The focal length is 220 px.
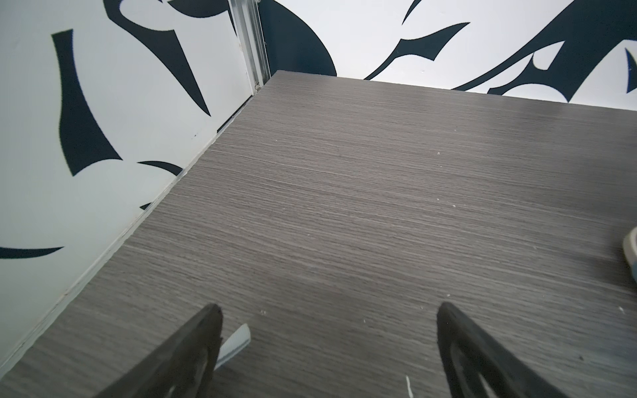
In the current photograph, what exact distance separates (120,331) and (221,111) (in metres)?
0.324

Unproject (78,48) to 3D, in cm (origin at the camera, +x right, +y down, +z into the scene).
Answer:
(-22.4, -11.8, 20.0)

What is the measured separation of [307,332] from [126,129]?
0.279 m

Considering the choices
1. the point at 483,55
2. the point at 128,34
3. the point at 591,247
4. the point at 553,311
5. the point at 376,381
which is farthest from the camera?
the point at 483,55

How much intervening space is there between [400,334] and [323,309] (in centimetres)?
5.3

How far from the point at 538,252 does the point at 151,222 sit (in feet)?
1.121

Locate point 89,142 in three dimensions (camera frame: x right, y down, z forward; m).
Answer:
(-0.235, -0.044, 0.219)

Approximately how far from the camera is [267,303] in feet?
0.534

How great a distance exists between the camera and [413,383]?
13.3 cm

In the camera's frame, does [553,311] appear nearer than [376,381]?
No

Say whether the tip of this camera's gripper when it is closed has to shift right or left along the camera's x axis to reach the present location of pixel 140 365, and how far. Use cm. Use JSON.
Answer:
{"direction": "left", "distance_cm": 5.3}

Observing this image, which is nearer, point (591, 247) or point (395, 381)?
point (395, 381)

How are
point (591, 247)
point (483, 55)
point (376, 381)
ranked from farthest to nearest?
1. point (483, 55)
2. point (591, 247)
3. point (376, 381)

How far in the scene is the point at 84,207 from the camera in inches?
8.83

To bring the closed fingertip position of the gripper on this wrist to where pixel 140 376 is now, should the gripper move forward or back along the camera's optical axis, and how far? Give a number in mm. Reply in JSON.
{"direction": "back", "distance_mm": 32}

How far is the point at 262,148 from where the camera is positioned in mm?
277

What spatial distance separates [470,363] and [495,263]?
0.141 meters

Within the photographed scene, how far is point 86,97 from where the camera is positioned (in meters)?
0.211

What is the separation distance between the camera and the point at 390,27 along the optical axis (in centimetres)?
35.7

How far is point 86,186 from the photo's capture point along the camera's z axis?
22.3 cm

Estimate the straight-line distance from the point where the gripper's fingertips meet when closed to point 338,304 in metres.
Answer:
0.074

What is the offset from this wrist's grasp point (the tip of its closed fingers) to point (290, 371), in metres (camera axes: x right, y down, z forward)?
(-0.022, 0.054, 0.044)

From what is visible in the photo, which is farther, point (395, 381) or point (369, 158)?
point (369, 158)

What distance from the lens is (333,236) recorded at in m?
0.197

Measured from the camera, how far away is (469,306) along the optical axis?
15.9 cm

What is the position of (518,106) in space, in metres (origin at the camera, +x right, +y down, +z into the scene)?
(0.282, -0.115, 0.327)

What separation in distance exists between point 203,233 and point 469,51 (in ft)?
1.445
